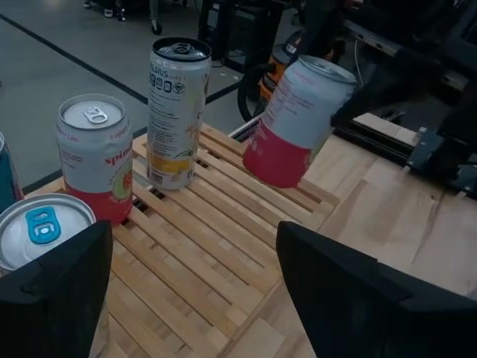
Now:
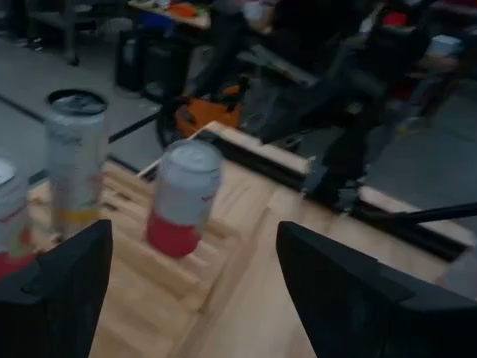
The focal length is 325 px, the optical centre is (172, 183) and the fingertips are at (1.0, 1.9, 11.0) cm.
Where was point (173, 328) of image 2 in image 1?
[263, 282]
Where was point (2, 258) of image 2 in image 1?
[109, 197]
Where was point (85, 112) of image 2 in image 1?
[187, 59]
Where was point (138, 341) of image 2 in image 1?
[228, 289]
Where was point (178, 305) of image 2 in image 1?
[271, 259]
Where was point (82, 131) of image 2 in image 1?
[184, 78]
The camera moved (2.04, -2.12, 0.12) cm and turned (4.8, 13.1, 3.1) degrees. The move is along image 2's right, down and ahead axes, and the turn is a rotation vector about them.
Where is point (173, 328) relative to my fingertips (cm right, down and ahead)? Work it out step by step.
Match in image 1: (263, 282)
Lens distortion: small
Corrected for the turn = (263, 282) rotated by (-4.8, -13.1, -3.1) degrees = (194, 305)
Parallax in y = 305 - 328 = -23 px
Pixels from centre = 305 - 183 = 122 px
Depth = (focal length * move down - pixels from centre * move ahead) / parallax = (325 * (-2.12) - 122 * 0.12) / (-23) = (-689 - 14.64) / (-23) = -703.64 / (-23) = 30.6 cm
Right of the camera = (x - centre x) * depth / focal length = (173 - 172) * 30.6 / 325 = 0.1 cm
Down from the camera = (y - centre y) * depth / focal length = (328 - 183) * 30.6 / 325 = 13.7 cm
Offset = (right, down, depth) - fingertips = (0.1, 13.7, 30.6) - (1.0, 1.9, 11.0) = (-0.9, 11.8, 19.6) cm
Would closing now pinch that exact spot? no
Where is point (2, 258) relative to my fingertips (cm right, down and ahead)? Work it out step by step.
Match in image 1: (109, 197)
Lens distortion: small
Corrected for the turn = (109, 197) rotated by (-4.8, -13.1, -3.1) degrees = (28, 232)
Parallax in x = 28 - 2 = 26 px
Pixels from centre = 28 - 172 = -144 px
Depth = (focal length * move right - pixels from centre * move ahead) / parallax = (325 * 2.04 - (-144) * 0.12) / 26 = (663 - (-17.28)) / 26 = 680.28 / 26 = 26.2 cm
Right of the camera ~ -13.9 cm
Down from the camera ~ 6.1 cm
Offset = (right, down, depth) - fingertips = (-13.9, 6.1, 26.2) - (1.0, 1.9, 11.0) = (-14.9, 4.2, 15.2) cm
Would closing now pinch that exact spot? no
